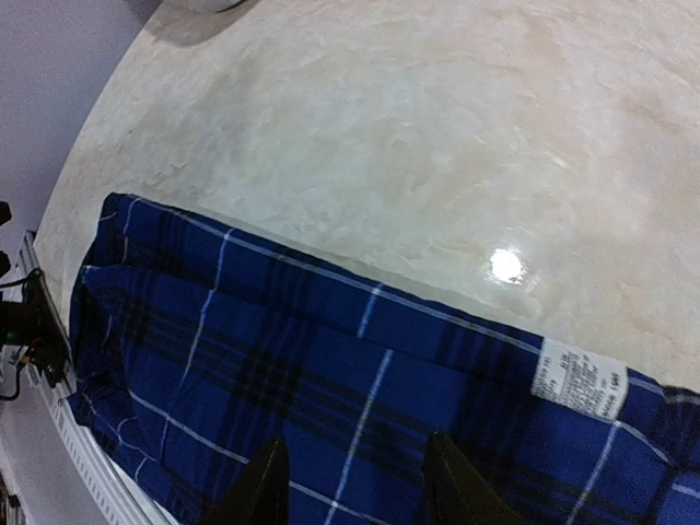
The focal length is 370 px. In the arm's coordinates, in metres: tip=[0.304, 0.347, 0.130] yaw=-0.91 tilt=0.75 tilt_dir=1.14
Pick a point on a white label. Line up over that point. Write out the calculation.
White label: at (574, 377)
Going straight down, the gripper lands at: (430, 399)
Gap right in the picture ≈ 0.074 m
Gap up in the picture ≈ 0.006 m
Picture right, in the arm's axes = (cos(yaw), sin(yaw)) = (cos(-0.91), sin(-0.91)) = (0.614, -0.790)
Picture up, in the arm's axes = (-sin(yaw), cos(yaw)) = (0.790, 0.614)
Move = gap right × picture right + gap up × picture up = 0.074 × (0.614, -0.790) + 0.006 × (0.790, 0.614) = (0.050, -0.055) m
Goal = tip + move = (0.304, 0.347) + (0.050, -0.055) = (0.354, 0.292) m
Length of the move = √(0.050² + (-0.055)²) = 0.074 m
Lined up before the move (within 0.02 m)? 0.074 ≥ 0.02, so no
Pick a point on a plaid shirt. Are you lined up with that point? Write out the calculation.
Plaid shirt: at (220, 339)
Going straight down, the gripper lands at: (430, 399)
Gap right in the picture ≈ -0.128 m
Gap up in the picture ≈ 0.032 m
Picture right, in the arm's axes = (cos(yaw), sin(yaw)) = (cos(-0.91), sin(-0.91)) = (0.614, -0.790)
Picture up, in the arm's axes = (-sin(yaw), cos(yaw)) = (0.790, 0.614)
Move = gap right × picture right + gap up × picture up = -0.128 × (0.614, -0.790) + 0.032 × (0.790, 0.614) = (-0.053, 0.121) m
Goal = tip + move = (0.304, 0.347) + (-0.053, 0.121) = (0.251, 0.468) m
Length of the move = √((-0.053)² + 0.121²) = 0.132 m
Lined up (within 0.02 m)? 0.132 ≥ 0.02, so no
